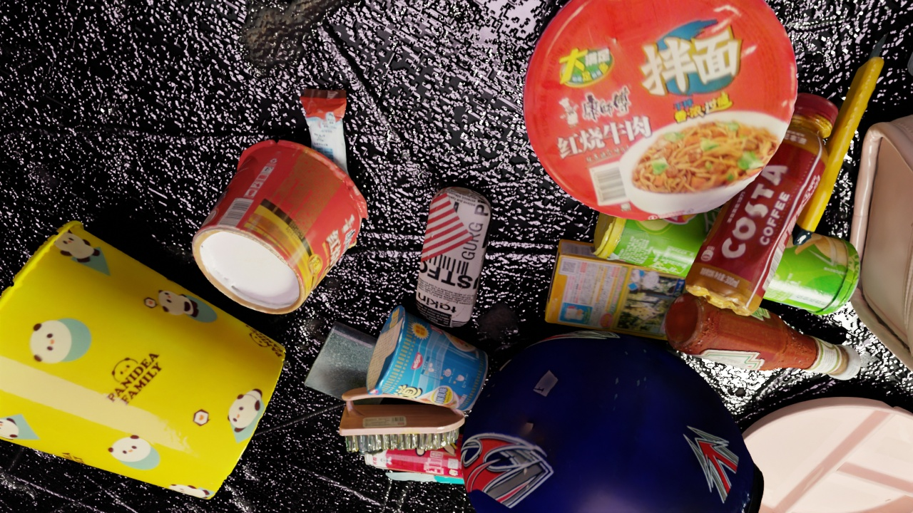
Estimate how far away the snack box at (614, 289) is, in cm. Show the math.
Opposite edges: (554, 267), (681, 292)
Real span ≈ 12.8 cm
Span in pixels = √((681 − 554)² + (292 − 267)²) = 129 px
Focal length ≈ 650 px
Depth = focal length × real span ÷ span in pixels = 650 × 12.8 ÷ 129 = 64.5 cm
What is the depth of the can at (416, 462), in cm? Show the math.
Opposite edges: (364, 461), (462, 441)
Real span ≈ 12.4 cm
Span in pixels = √((462 − 364)² + (461 − 441)²) = 100 px
Depth = focal length × real span ÷ span in pixels = 650 × 12.4 ÷ 100 = 80.6 cm
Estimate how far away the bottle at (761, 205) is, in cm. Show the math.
Opposite edges: (818, 95), (715, 305)
Real span ≈ 18.4 cm
Span in pixels = √((818 − 715)² + (305 − 95)²) = 234 px
Depth = focal length × real span ÷ span in pixels = 650 × 18.4 ÷ 234 = 51.1 cm
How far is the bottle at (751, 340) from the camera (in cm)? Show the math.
Opposite edges: (665, 319), (861, 361)
Real span ≈ 19.2 cm
Span in pixels = √((861 − 665)² + (361 − 319)²) = 200 px
Depth = focal length × real span ÷ span in pixels = 650 × 19.2 ÷ 200 = 62.4 cm
